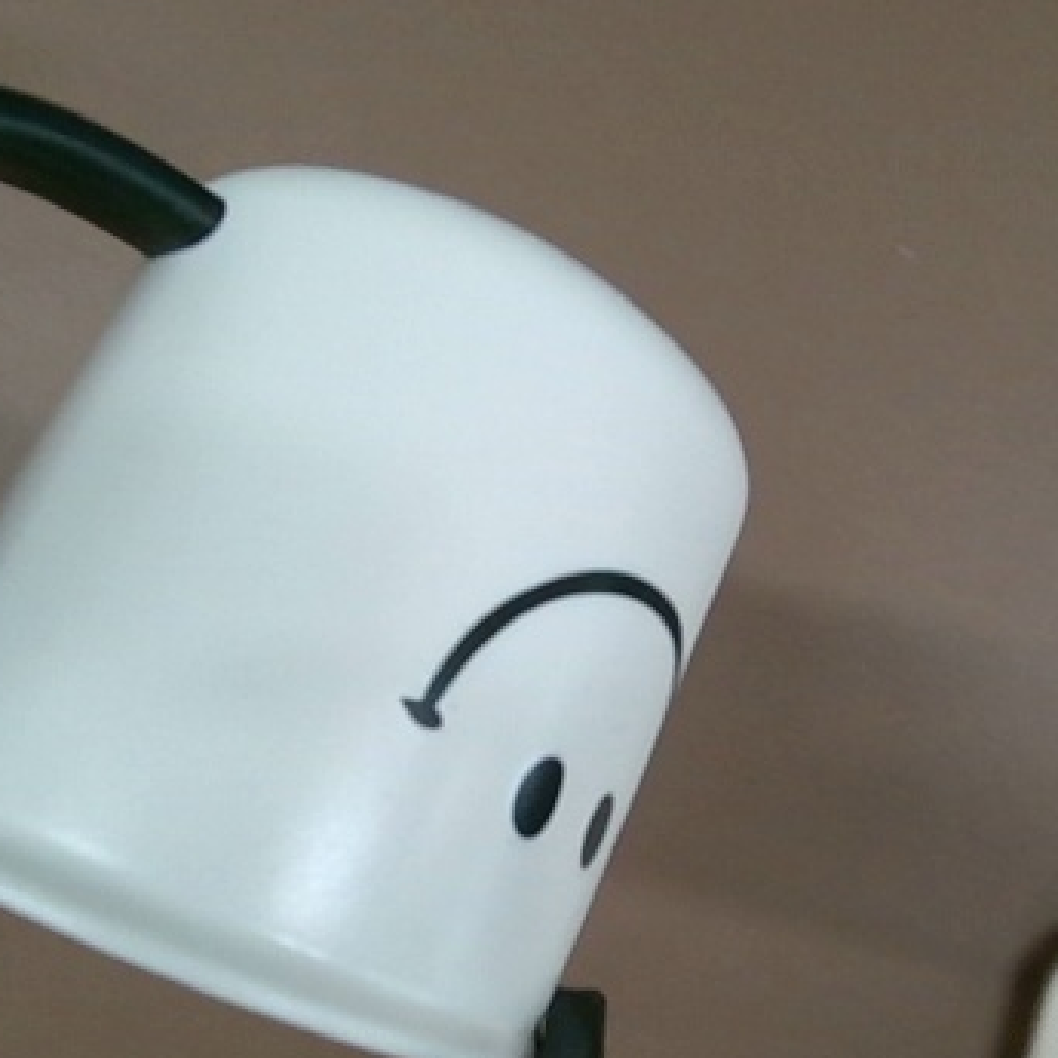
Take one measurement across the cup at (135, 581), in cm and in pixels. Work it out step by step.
Actual size: about 7.6 cm
Opposite edges: (6, 906), (302, 166)
Size in the image = sqrt((302 - 6)^2 + (906 - 166)^2) = 797 px
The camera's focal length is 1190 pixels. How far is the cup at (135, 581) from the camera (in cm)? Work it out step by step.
Distance = focal length * actual size / size in the image = 1190 * 7.6 / 797 = 11.3 cm
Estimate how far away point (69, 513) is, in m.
0.112
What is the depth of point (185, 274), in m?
0.118
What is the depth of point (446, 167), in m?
0.402
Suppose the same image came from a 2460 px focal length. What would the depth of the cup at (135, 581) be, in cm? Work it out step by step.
Distance = focal length * actual size / size in the image = 2460 * 7.6 / 797 = 23.5 cm
